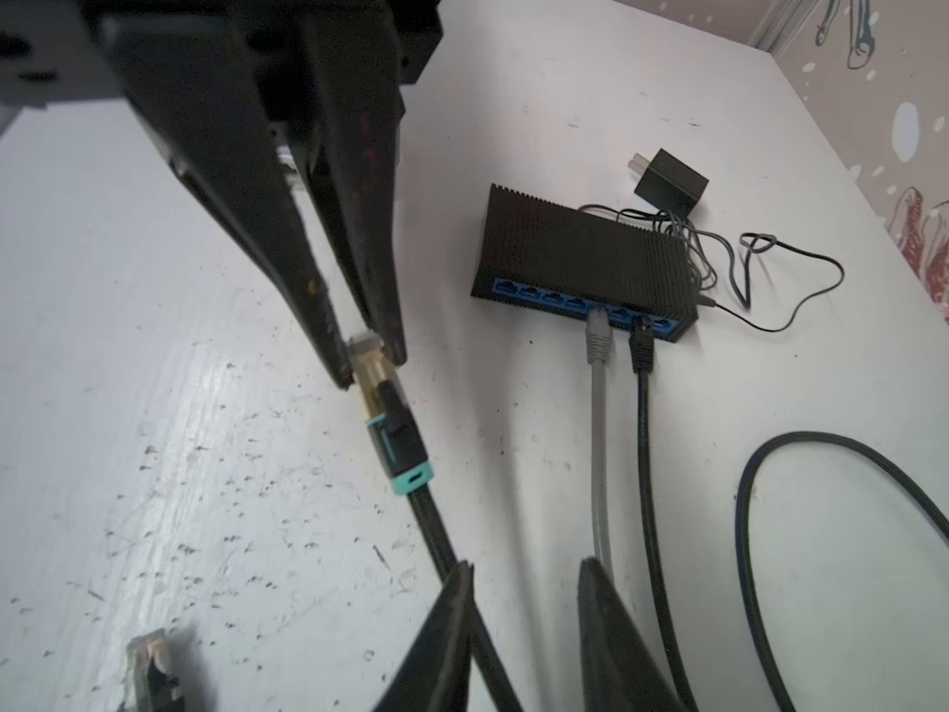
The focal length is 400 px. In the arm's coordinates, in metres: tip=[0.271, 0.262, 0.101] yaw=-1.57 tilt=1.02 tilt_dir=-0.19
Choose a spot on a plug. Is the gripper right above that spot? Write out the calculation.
Plug: at (380, 381)
Where the gripper would land: (462, 588)
Offset right in the image ≈ -0.040 m
Offset up in the image ≈ 0.046 m
Image right, in the arm's axes = (cos(yaw), sin(yaw)) = (cos(-1.57), sin(-1.57)) = (0.001, -1.000)
Image up, in the arm's axes = (-sin(yaw), cos(yaw)) = (1.000, 0.001)
Move = offset right · image right + offset up · image up = -0.040 · (0.001, -1.000) + 0.046 · (1.000, 0.001) = (0.046, 0.040) m
New position = tip + move = (0.271, 0.262) + (0.046, 0.040) = (0.317, 0.302) m
Length of the move = √(0.046² + 0.040²) = 0.061 m
Lined up (within 0.02 m)? 0.061 ≥ 0.02, so no
